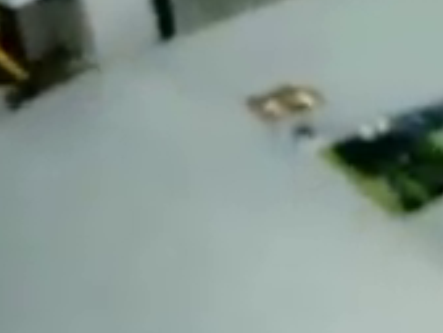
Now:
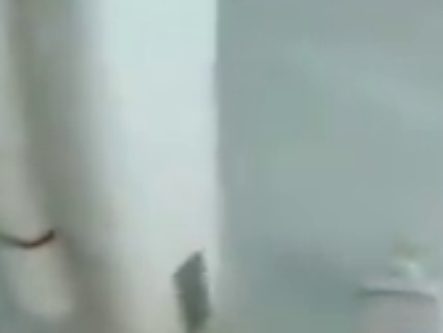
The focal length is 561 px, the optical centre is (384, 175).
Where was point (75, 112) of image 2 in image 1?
out of view
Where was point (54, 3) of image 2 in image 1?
out of view
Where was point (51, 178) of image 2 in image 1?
out of view
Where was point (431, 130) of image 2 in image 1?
out of view
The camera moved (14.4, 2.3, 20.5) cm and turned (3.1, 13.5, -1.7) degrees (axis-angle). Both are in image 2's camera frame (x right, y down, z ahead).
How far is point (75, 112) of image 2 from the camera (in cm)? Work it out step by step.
Same point in image 1: out of view, so can't triangulate
Depth by eye ~ 10.5 cm
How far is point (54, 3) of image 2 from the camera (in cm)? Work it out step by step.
Same point in image 1: out of view, so can't triangulate
Depth by eye ~ 9.4 cm
